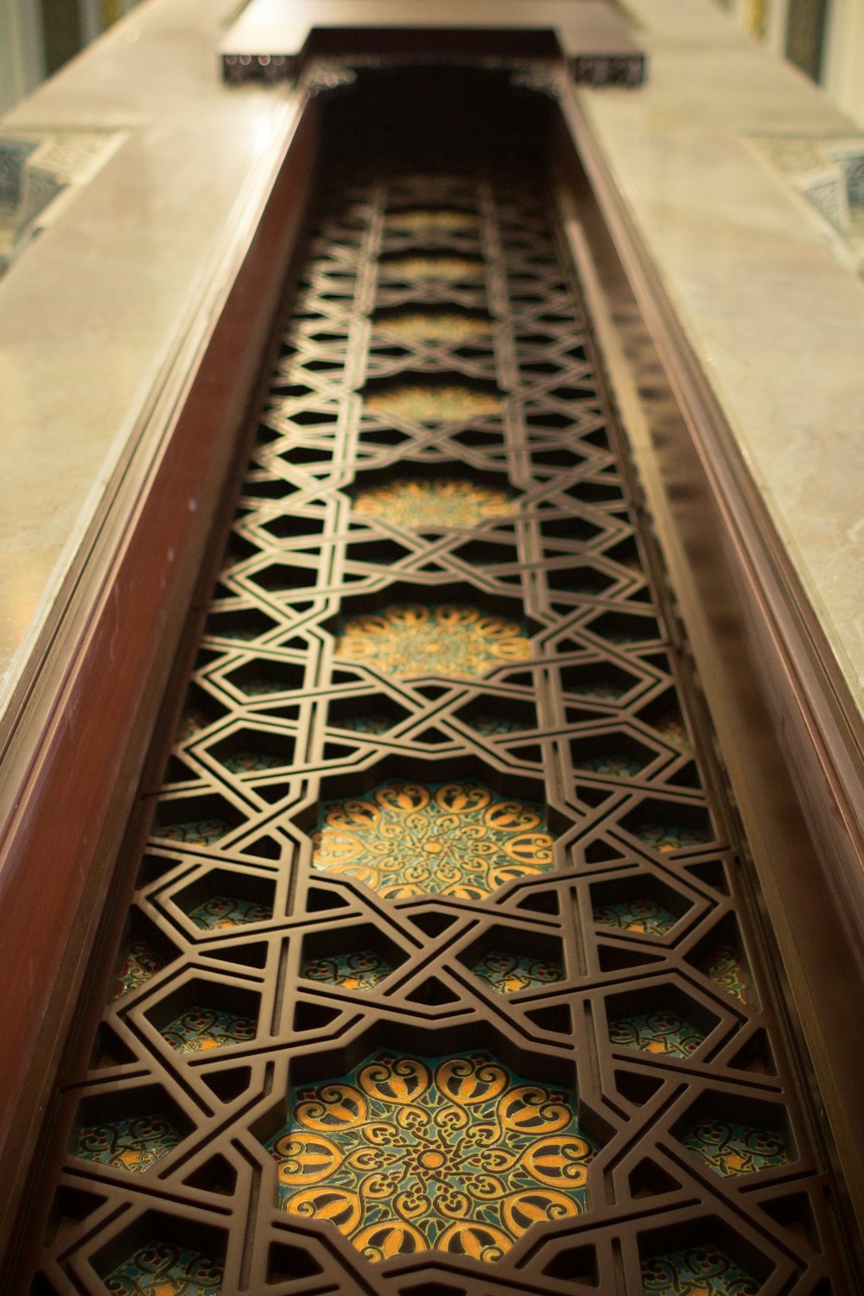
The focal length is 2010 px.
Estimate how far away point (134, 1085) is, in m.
1.524
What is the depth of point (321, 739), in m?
1.905
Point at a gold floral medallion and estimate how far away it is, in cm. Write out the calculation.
Position in the image: (433, 1155)
Opposite edges: (272, 1155), (594, 1155)
Span in pixels = 594 − 272 = 322 px
Real span ≈ 24.0 cm
Distance = focal length × real span ÷ span in pixels = 2010 × 24.0 ÷ 322 = 149.8 cm
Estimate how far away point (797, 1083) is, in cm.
151.9
